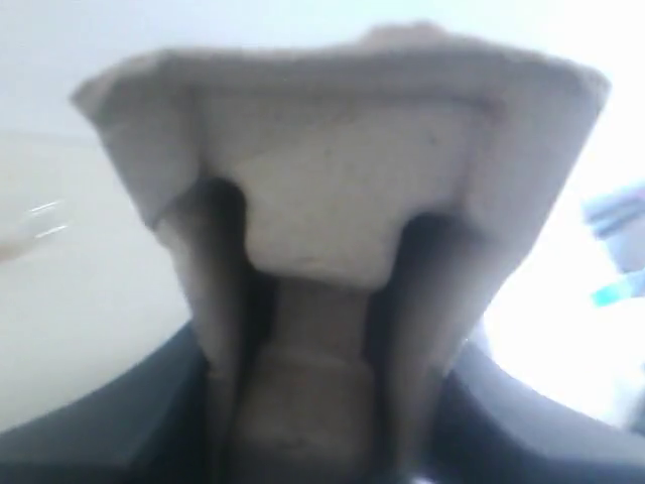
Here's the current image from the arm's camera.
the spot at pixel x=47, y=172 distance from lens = 0.574 m
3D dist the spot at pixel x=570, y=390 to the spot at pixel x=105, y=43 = 1.038 m
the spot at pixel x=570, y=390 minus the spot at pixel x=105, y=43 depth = 0.538 m
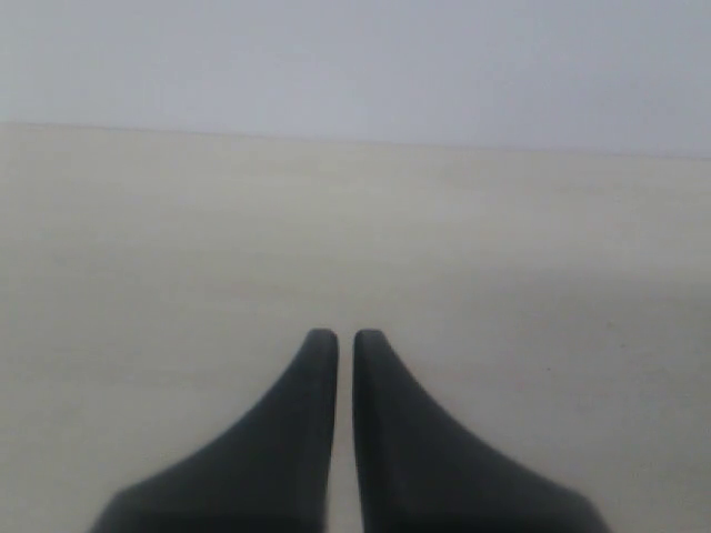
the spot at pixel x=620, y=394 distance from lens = 0.360 m
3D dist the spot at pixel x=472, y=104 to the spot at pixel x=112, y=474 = 0.531 m
